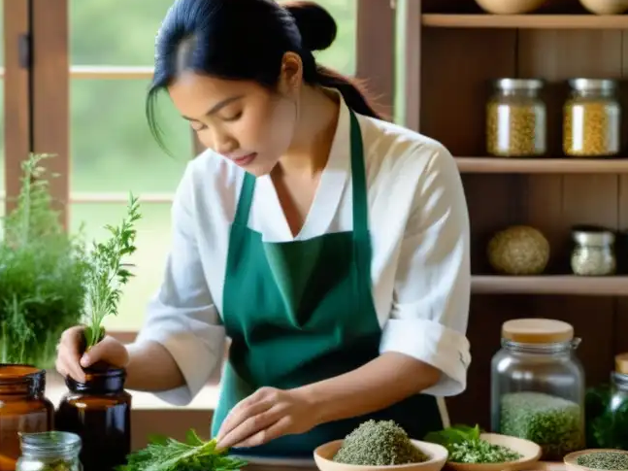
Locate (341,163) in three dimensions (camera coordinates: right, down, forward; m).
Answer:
(0.05, -0.14, 2.46)

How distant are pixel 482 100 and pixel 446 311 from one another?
112 centimetres

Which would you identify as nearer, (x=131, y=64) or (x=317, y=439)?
(x=317, y=439)

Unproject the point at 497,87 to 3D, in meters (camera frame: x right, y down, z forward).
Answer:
(0.46, -0.37, 3.24)

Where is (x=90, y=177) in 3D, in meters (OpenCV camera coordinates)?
(-0.62, -0.16, 3.51)

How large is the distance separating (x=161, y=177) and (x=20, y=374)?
1.48 metres

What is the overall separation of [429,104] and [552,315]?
65 cm

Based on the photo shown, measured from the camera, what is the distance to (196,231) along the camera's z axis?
2548mm

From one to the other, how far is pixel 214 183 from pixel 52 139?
105cm

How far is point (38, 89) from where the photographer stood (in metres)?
3.45

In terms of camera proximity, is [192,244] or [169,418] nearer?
[192,244]

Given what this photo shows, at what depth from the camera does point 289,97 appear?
7.67 feet

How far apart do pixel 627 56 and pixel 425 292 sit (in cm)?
125

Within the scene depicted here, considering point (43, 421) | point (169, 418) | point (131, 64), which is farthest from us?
point (131, 64)

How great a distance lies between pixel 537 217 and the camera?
3389 millimetres

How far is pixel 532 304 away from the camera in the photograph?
11.2 feet

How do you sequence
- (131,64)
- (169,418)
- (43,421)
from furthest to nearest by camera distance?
(131,64), (169,418), (43,421)

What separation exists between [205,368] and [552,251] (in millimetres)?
1203

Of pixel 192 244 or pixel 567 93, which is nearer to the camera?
pixel 192 244

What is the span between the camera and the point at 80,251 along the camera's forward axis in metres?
3.17

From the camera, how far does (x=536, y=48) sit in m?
3.35

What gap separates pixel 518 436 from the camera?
2501 mm

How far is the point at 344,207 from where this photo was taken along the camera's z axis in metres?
2.46
